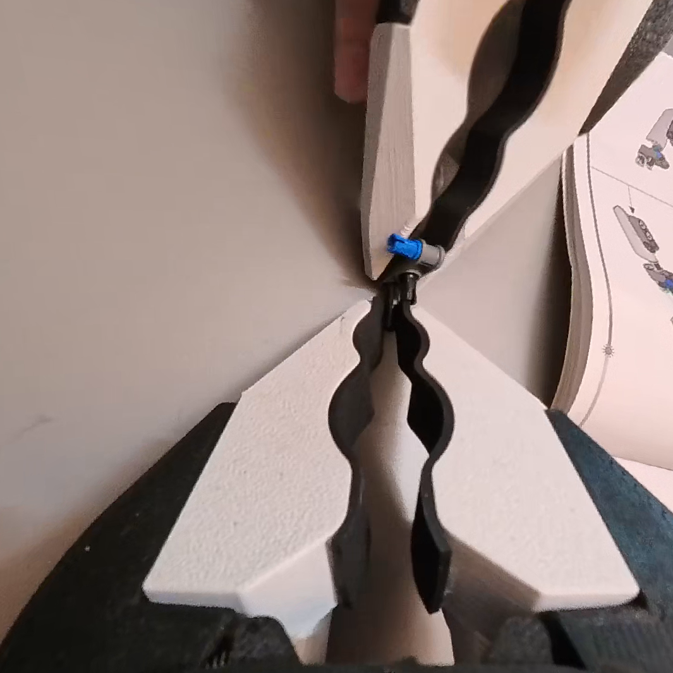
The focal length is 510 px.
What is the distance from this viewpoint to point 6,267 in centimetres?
13.6

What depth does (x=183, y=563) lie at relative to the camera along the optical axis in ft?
0.23

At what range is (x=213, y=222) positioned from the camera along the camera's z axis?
151 mm

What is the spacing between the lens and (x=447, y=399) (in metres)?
0.09

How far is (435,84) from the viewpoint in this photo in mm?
120

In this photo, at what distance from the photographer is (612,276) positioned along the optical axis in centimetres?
15.7

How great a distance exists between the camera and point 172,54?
0.16 meters

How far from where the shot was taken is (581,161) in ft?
0.61

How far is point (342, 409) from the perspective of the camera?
0.10 metres

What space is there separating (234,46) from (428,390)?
0.13 metres

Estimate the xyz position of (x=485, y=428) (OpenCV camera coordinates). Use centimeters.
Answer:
(2.7, 1.6, 8.6)

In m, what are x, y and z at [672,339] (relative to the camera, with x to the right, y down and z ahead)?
(0.108, 0.001, 0.151)

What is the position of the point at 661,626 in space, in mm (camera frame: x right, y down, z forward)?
(39, 34, 55)
